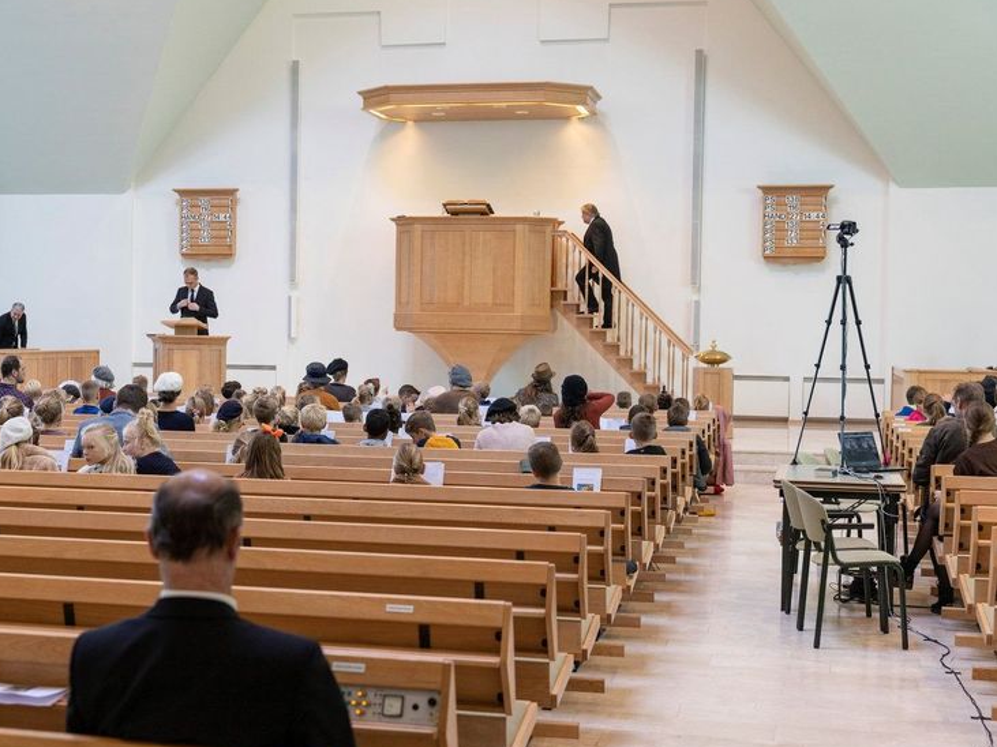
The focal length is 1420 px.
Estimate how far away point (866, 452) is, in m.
6.996
